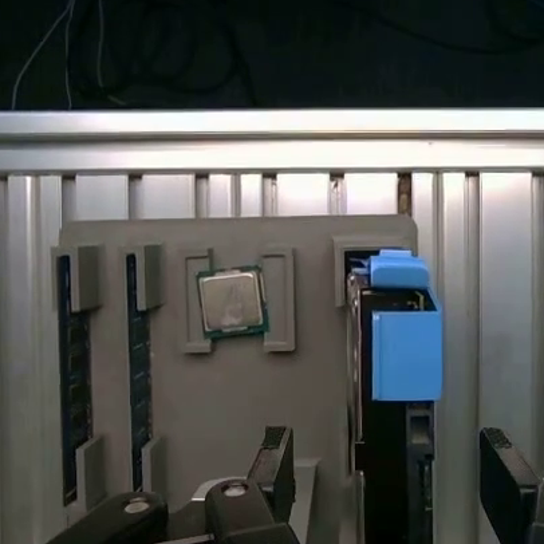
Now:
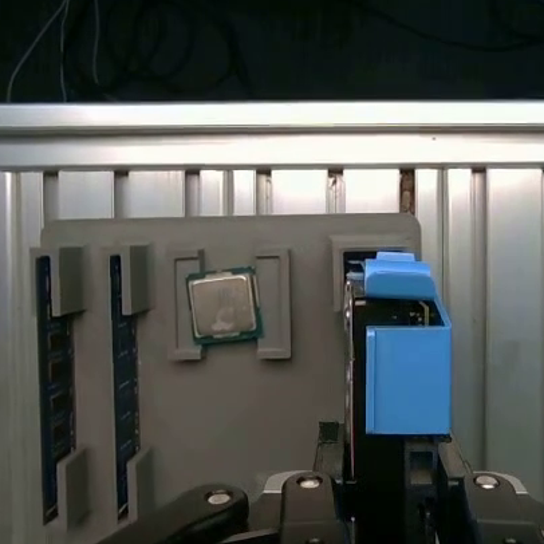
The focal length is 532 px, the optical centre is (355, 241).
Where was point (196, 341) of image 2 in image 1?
[206, 334]
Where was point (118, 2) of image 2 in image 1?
[122, 5]
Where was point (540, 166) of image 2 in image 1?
[530, 170]
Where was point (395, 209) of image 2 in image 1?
[393, 211]
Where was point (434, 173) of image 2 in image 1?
[430, 177]
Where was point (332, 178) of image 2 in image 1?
[334, 182]
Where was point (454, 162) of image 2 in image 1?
[449, 167]
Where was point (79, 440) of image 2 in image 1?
[96, 428]
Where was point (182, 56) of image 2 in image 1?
[185, 59]
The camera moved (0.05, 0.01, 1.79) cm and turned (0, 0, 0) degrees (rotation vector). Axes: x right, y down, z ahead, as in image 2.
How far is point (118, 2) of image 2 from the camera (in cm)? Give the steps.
In image 1: (122, 5)
Lens distortion: small
Corrected for the turn = (122, 5) rotated by (0, 0, 0) degrees = (122, 5)
Parallax in x = 122 - 118 = 4 px, too small to triangulate
Estimated depth ≈ 112.0 cm
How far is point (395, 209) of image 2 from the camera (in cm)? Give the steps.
In image 1: (393, 211)
Lens distortion: small
Corrected for the turn = (393, 211) rotated by (0, 0, 0) degrees = (393, 211)
Parallax in x = 393 - 395 = -2 px, too small to triangulate
Estimated depth ≈ 29.6 cm
